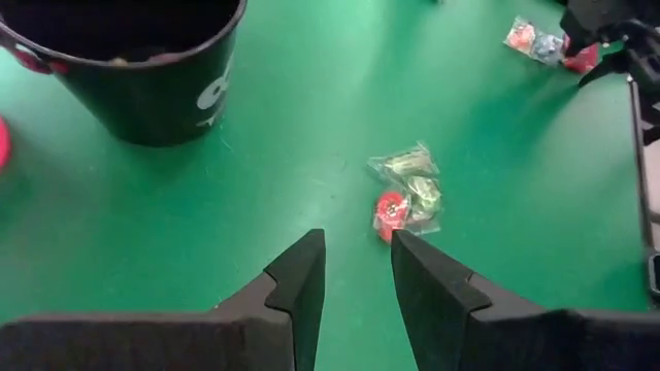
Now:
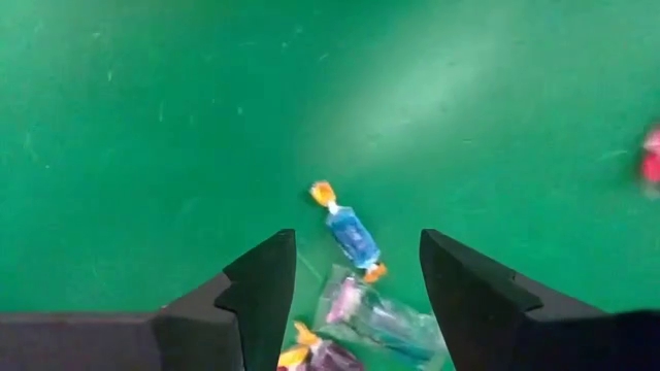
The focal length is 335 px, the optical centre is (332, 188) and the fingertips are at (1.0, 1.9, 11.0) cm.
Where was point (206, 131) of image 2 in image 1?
out of view
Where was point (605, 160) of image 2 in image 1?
[359, 243]
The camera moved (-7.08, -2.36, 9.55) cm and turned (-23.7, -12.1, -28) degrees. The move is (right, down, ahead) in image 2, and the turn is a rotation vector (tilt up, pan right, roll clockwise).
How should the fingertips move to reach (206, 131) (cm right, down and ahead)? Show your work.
Match in image 1: out of view, so can't triangulate
Depth ~ 16.4 cm
Right of the camera = (x - centre x) * depth / focal length = (206 - 332) * 16.4 / 335 = -6.2 cm
Down from the camera = (y - centre y) * depth / focal length = (131 - 188) * 16.4 / 335 = -2.8 cm
From the fingertips = (right, down, depth) - fingertips = (-6.2, -2.8, 16.4) - (1.0, 1.9, 11.0) = (-7.2, -4.7, 5.4) cm
Is that point where the fingertips would close? no
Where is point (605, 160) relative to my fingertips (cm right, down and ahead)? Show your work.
Match in image 1: (359, 243)
Lens distortion: small
Corrected for the turn = (359, 243) rotated by (23.7, 12.1, 28) degrees = (435, 132)
Shift in x = 435 - 605 = -170 px
Pixels from centre = 435 - 332 = 103 px
Depth = (focal length * move right - pixels from centre * move ahead) / shift = (335 * (-7.08) - 103 * 9.55) / (-170) = (-2371.8 - 983.65) / (-170) = -3355.45 / (-170) = 19.7 cm
Right of the camera ~ 16.3 cm
Down from the camera ~ -1.7 cm
From the fingertips = (right, down, depth) - fingertips = (16.3, -1.7, 19.7) - (1.0, 1.9, 11.0) = (15.3, -3.6, 8.7) cm
Is that point where the fingertips would close? no
